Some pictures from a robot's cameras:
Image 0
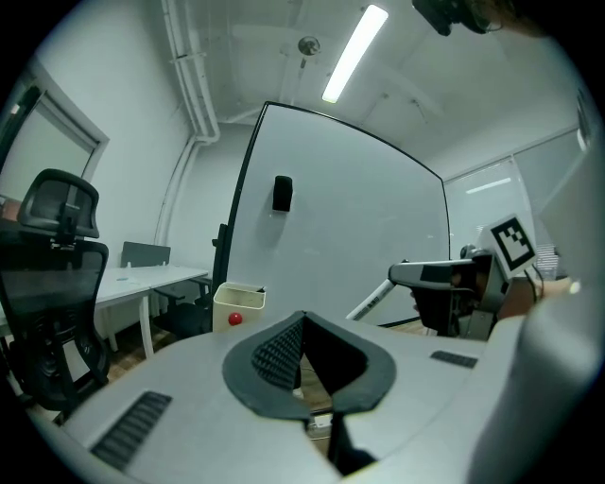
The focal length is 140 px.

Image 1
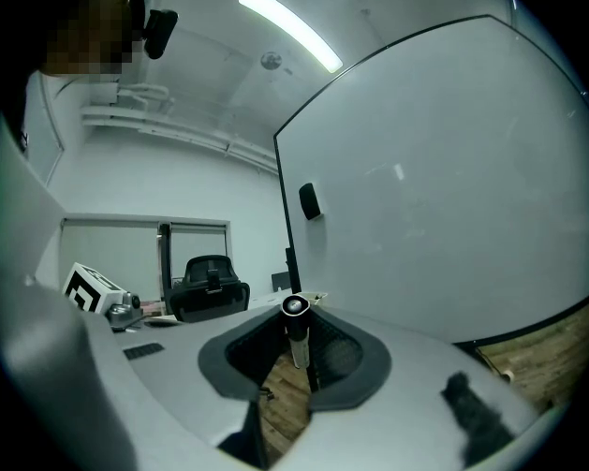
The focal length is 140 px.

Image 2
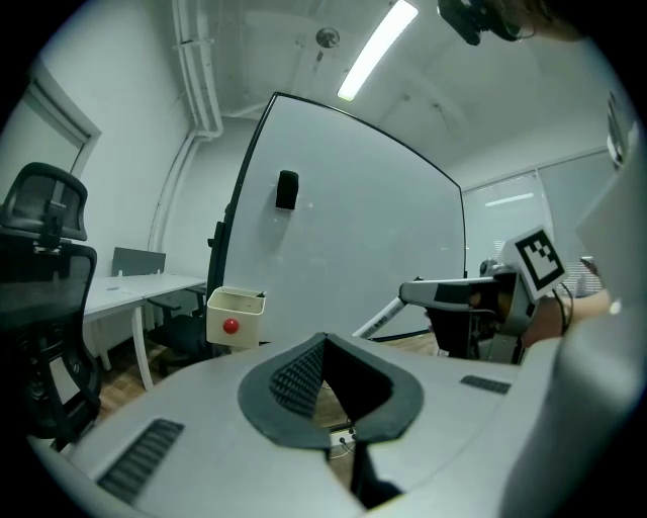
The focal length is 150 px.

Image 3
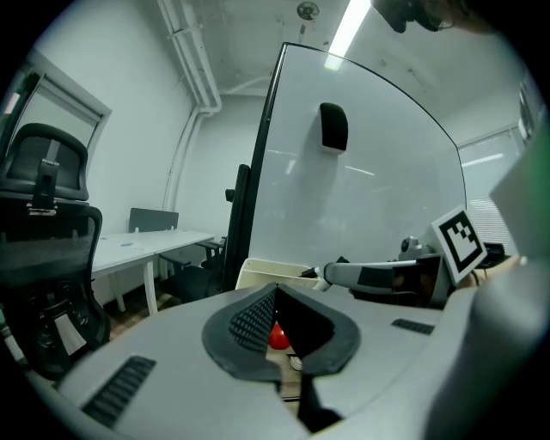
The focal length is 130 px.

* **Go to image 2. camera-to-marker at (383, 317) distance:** 0.6 ft
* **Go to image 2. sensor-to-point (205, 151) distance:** 5.3 ft
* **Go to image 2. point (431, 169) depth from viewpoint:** 2.2 ft
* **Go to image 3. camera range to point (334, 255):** 0.8 ft
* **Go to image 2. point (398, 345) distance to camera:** 6.8 ft
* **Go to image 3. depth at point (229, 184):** 5.9 ft
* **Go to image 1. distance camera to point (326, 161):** 1.3 ft
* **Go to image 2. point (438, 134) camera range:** 6.4 ft
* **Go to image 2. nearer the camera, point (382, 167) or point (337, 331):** point (337, 331)
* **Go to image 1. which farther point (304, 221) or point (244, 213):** point (244, 213)
